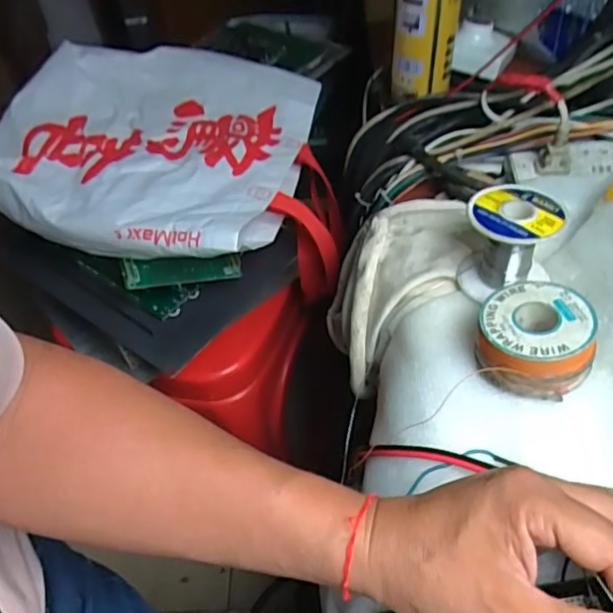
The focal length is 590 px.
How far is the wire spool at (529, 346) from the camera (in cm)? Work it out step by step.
Edges: (476, 340), (596, 340)
Real span ≈ 7.7 cm
Span in pixels = 596 - 476 = 120 px
Distance from the camera = focal length × real span / span in pixels = 590 × 7.7 / 120 = 37.9 cm
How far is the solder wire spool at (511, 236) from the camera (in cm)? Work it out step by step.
Edges: (483, 189), (483, 302)
Real span ≈ 8.0 cm
Span in pixels = 302 - 189 = 113 px
Distance from the camera = focal length × real span / span in pixels = 590 × 8.0 / 113 = 41.8 cm
